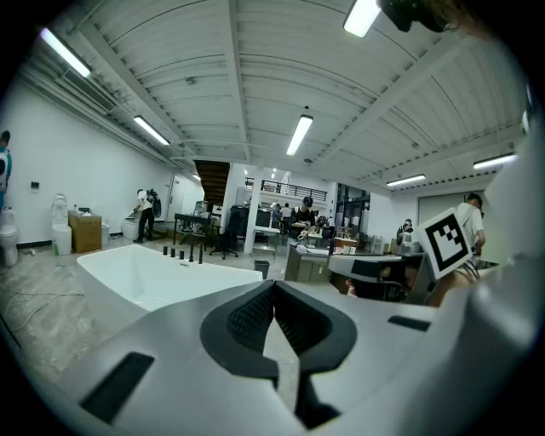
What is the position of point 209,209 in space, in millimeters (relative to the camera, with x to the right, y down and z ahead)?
(-2510, -370, 4827)

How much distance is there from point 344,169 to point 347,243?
7.897ft

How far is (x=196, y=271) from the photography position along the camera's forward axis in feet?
3.516

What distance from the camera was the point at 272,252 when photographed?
4186mm

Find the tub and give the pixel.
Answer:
[146, 273]

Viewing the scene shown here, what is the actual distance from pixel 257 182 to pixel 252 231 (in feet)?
4.775

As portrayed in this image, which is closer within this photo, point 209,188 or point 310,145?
point 310,145

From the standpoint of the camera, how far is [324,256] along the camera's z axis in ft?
4.595

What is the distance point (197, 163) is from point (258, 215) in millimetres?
2963

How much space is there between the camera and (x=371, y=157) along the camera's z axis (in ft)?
8.547

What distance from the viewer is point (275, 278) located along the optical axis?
2.359 m

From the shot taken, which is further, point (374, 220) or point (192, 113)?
point (374, 220)

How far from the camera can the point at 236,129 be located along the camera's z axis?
8.355 ft

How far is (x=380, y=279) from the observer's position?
0.406 ft

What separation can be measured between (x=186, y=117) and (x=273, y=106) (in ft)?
6.207

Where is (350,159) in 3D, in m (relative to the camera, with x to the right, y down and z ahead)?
(2.131, -1.600, 3.011)

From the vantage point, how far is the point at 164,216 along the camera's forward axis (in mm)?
4510

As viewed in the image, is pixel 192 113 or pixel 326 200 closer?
pixel 192 113
